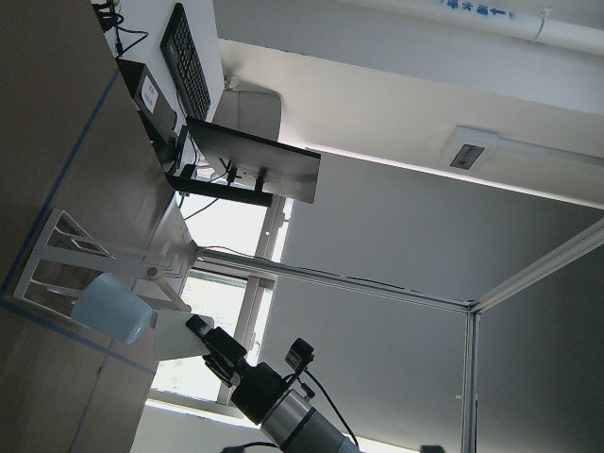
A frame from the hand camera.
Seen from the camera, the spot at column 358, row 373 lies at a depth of 243.5 cm.
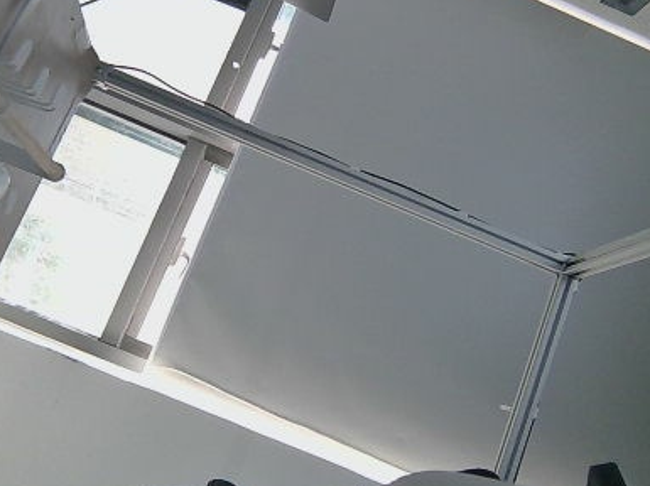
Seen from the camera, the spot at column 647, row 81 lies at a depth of 284.6 cm.
